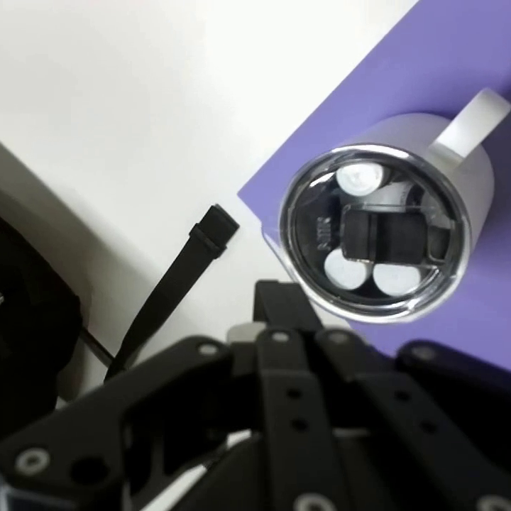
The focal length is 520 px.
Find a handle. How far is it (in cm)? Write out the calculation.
Location: (485, 111)
Edge pixels: (435, 165), (500, 95)
Span in the image = sqrt((500 - 435)**2 + (165 - 95)**2) = 96 px
Actual span ~ 4.0 cm
Distance from the camera = focal length * actual span / span in the image = 520 * 4.0 / 96 = 21.7 cm
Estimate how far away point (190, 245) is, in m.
0.421
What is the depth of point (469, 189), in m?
0.223
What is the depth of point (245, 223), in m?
0.389
